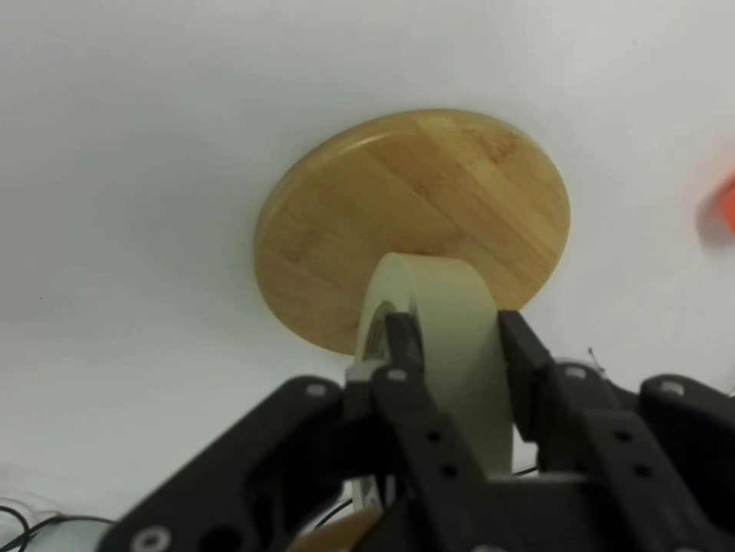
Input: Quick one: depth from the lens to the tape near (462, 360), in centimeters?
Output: The tape near (462, 360) sits about 16.0 cm away.
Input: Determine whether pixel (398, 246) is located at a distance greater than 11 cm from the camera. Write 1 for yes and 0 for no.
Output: 1
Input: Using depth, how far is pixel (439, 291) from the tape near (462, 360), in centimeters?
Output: Just about 2.5 cm.
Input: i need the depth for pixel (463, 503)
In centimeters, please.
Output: It's 8.1 cm away.
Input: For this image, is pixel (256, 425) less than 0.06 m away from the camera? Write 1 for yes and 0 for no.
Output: 0
